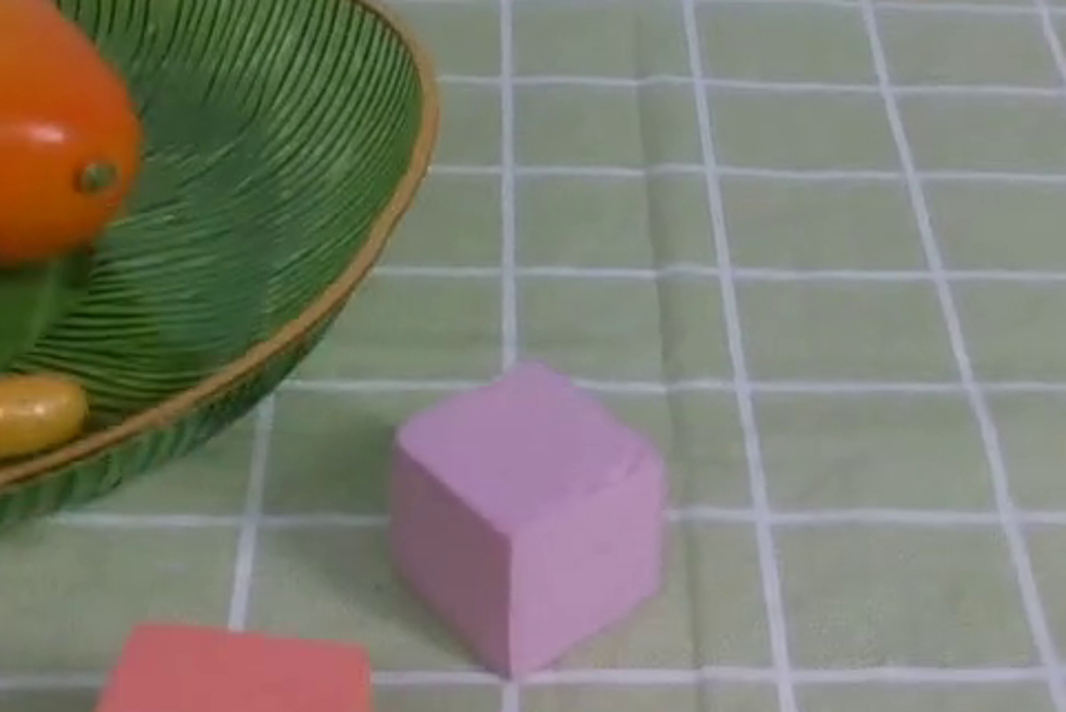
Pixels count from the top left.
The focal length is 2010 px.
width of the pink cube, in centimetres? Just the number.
5.1
